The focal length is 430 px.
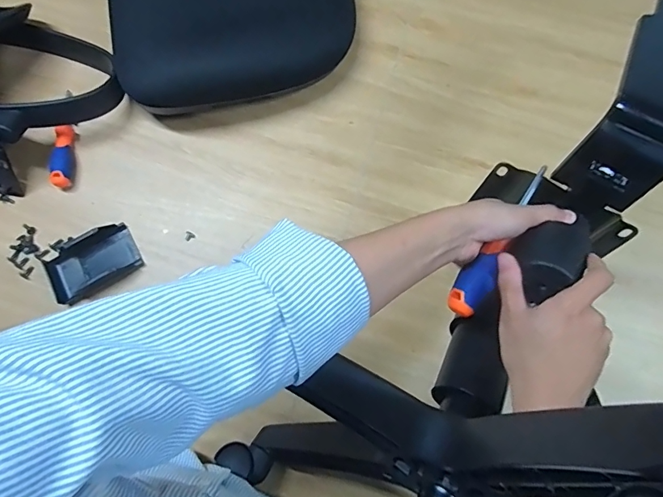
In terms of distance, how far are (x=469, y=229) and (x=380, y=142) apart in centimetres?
36.3

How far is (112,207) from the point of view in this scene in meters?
0.68

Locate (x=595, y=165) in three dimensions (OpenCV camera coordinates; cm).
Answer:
(25.4, -8.2, 43.2)

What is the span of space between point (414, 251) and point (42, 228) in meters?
0.62

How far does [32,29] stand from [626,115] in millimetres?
902

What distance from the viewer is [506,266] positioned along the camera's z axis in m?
0.40

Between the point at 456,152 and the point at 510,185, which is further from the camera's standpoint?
the point at 456,152

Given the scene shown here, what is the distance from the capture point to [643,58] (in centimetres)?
42.4

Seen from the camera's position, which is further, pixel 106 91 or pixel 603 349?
pixel 106 91

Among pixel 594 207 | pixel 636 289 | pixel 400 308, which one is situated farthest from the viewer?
pixel 636 289

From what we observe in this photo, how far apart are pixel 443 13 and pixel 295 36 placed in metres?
0.33

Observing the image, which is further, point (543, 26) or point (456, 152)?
point (543, 26)

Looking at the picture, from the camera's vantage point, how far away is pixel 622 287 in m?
0.69

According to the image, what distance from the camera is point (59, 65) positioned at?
0.74 m

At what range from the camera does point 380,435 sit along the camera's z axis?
0.39 m

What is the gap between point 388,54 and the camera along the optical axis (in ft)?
2.51

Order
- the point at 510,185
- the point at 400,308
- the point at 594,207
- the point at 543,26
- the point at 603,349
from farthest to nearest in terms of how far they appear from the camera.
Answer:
the point at 543,26, the point at 400,308, the point at 510,185, the point at 594,207, the point at 603,349

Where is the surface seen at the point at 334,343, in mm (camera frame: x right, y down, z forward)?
(2, 70, 331)

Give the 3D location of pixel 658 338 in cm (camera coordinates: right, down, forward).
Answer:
(47.7, 13.0, 68.3)

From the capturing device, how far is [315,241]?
1.090 feet

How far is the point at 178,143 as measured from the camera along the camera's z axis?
2.345ft

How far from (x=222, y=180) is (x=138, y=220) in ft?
0.49

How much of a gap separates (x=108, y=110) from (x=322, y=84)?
369 millimetres
